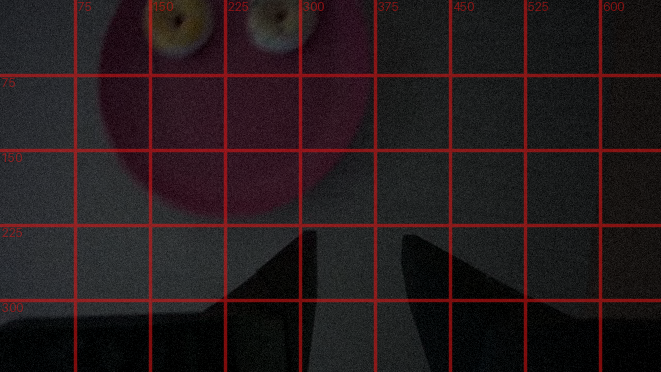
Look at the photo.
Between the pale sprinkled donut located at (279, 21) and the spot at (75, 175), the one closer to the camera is the pale sprinkled donut located at (279, 21).
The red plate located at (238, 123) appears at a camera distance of 25.1 cm.
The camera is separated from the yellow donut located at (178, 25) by 24.8 cm.
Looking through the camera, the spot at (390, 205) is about 23.7 cm away.
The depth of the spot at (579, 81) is 21.7 cm.
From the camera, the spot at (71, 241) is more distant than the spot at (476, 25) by 5.1 cm.
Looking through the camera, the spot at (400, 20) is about 23.6 cm away.
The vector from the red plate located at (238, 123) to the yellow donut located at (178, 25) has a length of 8.6 cm.
